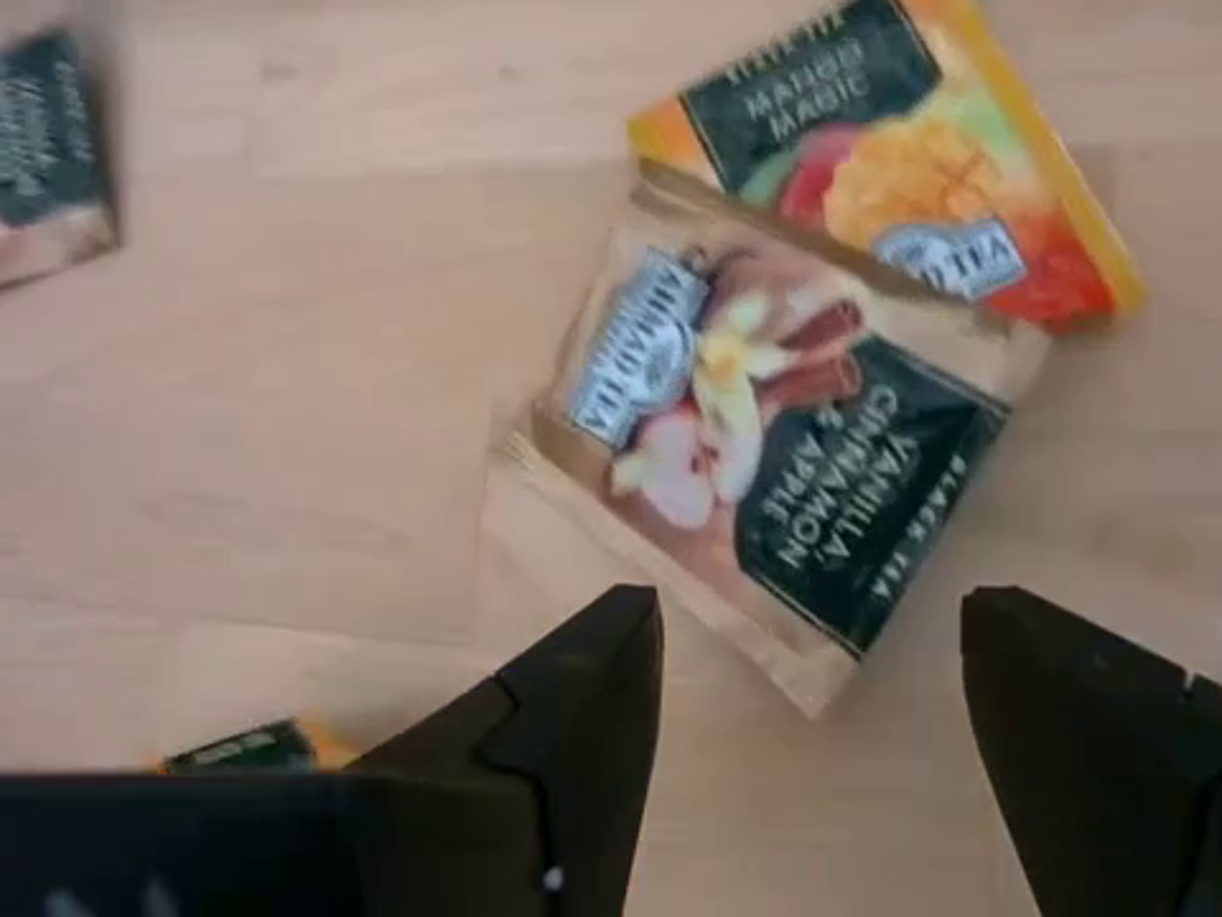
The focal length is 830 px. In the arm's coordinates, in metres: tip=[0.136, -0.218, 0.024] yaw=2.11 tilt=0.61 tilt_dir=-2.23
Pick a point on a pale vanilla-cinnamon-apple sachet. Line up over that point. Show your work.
Pale vanilla-cinnamon-apple sachet: pixel (767, 472)
Going straight down, the gripper lands at: (822, 607)
Gap right in the picture ≈ -0.008 m
Gap up in the picture ≈ 0.020 m
Picture right, in the arm's axes = (cos(yaw), sin(yaw)) = (cos(2.11), sin(2.11)) = (-0.513, 0.858)
Picture up, in the arm's axes = (-sin(yaw), cos(yaw)) = (-0.858, -0.513)
Move = gap right * picture right + gap up * picture up = -0.008 * (-0.513, 0.858) + 0.020 * (-0.858, -0.513) = (-0.013, -0.017) m
Goal = tip + move = (0.136, -0.218) + (-0.013, -0.017) = (0.123, -0.235) m
Length of the move = sqrt((-0.013)^2 + (-0.017)^2) = 0.021 m
Already lined up (within 0.02 m)? 0.021 >= 0.02, so no
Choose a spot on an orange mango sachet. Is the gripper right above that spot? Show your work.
Orange mango sachet: pixel (894, 154)
Going straight down, the gripper lands at: (822, 607)
Gap right in the picture ≈ 0.012 m
Gap up in the picture ≈ 0.073 m
Picture right, in the arm's axes = (cos(yaw), sin(yaw)) = (cos(2.11), sin(2.11)) = (-0.513, 0.858)
Picture up, in the arm's axes = (-sin(yaw), cos(yaw)) = (-0.858, -0.513)
Move = gap right * picture right + gap up * picture up = 0.012 * (-0.513, 0.858) + 0.073 * (-0.858, -0.513) = (-0.069, -0.027) m
Goal = tip + move = (0.136, -0.218) + (-0.069, -0.027) = (0.067, -0.245) m
Length of the move = sqrt((-0.069)^2 + (-0.027)^2) = 0.074 m
Lined up (within 0.02 m)? 0.074 >= 0.02, so no
